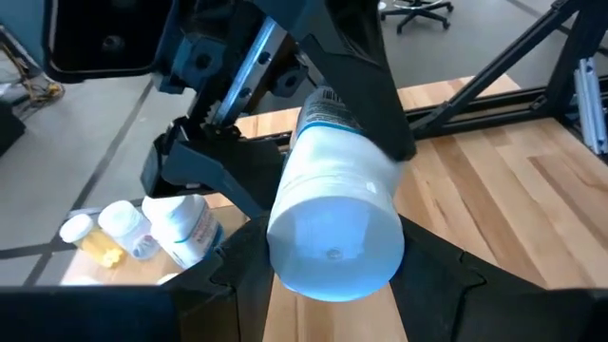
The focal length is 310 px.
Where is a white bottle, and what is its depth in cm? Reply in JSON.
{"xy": [334, 223], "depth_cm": 8.3}
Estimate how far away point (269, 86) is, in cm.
16.4
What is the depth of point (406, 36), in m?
2.751
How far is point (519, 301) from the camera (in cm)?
4.7
